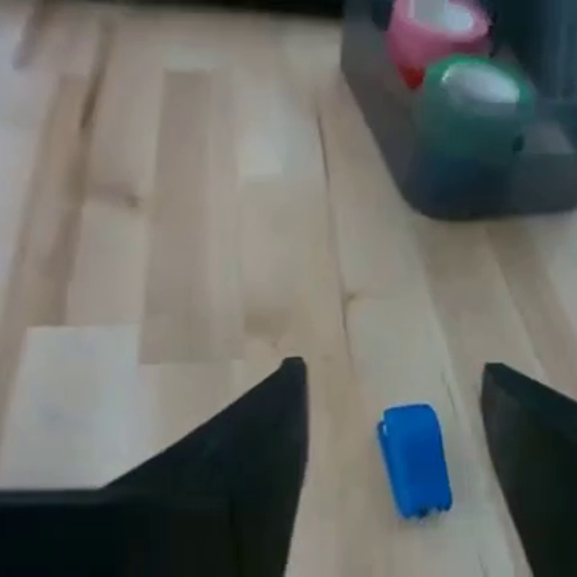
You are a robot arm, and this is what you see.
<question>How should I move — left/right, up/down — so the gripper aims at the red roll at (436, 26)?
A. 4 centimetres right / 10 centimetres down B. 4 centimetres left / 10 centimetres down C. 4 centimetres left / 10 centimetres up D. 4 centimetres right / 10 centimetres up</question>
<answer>D.</answer>
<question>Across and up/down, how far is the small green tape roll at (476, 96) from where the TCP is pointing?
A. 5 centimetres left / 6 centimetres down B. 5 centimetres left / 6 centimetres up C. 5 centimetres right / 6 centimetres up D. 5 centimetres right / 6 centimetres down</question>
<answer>C.</answer>
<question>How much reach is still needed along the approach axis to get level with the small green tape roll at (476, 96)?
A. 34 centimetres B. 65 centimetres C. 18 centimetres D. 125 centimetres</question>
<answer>C.</answer>
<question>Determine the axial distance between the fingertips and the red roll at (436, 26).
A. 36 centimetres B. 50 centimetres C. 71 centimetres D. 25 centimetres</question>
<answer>D.</answer>
